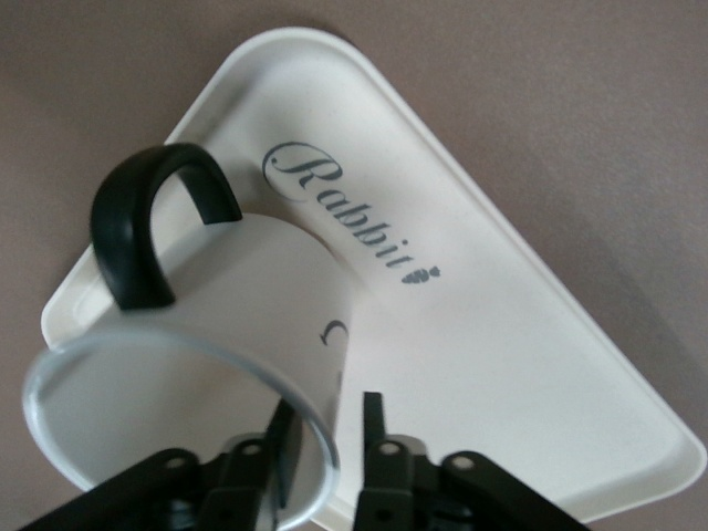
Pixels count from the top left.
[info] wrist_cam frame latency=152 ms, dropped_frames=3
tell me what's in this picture a white mug with a black handle sits by a white tray with rabbit written on it, with black gripper fingers at the bottom edge.
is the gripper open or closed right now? open, fingers apart
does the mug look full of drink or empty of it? empty of drink
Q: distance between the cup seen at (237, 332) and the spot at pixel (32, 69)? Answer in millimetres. ~137 mm
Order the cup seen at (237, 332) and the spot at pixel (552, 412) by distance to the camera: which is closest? Closer: the cup seen at (237, 332)
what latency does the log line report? 152 ms
